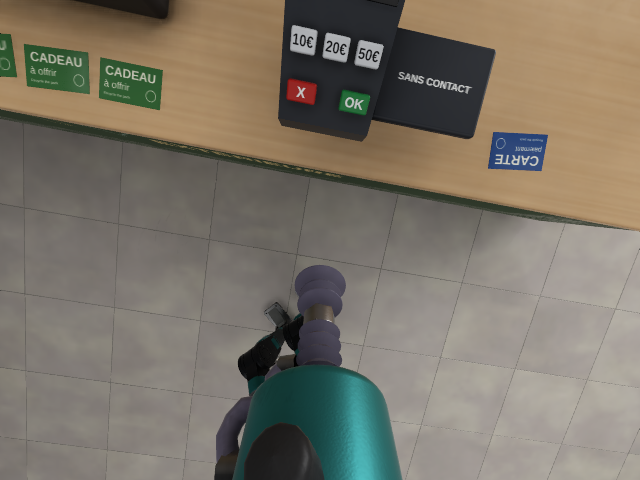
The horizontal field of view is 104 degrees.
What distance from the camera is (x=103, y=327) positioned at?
4.418 ft

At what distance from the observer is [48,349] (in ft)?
4.461

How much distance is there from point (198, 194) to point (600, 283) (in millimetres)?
2188

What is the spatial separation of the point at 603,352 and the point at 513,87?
1935 millimetres

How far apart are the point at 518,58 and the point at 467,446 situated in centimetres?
201.7

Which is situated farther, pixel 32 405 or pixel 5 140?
pixel 32 405

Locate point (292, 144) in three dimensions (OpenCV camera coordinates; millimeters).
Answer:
(-41, -143, 378)

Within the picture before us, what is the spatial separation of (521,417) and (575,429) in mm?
362

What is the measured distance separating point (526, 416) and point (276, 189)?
197.5cm

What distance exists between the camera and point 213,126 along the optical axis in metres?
0.370

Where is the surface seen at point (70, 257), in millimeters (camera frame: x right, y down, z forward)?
(-1267, 89, 1279)

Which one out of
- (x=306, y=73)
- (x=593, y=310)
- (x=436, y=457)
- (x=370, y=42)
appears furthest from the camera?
(x=436, y=457)

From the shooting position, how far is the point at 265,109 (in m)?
0.368

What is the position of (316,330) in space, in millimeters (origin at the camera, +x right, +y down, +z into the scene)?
(-1, 33, 93)

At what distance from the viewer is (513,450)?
1.551 m

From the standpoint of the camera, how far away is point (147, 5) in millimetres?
313

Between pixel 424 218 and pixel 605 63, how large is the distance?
0.941m

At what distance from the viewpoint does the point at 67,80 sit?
13.95 inches

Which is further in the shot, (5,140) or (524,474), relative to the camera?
(524,474)

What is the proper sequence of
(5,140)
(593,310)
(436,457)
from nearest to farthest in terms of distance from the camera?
(5,140) < (593,310) < (436,457)

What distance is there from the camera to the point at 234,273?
1.315m

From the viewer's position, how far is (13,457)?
1.468 m

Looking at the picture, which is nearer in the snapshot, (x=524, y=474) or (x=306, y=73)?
(x=306, y=73)
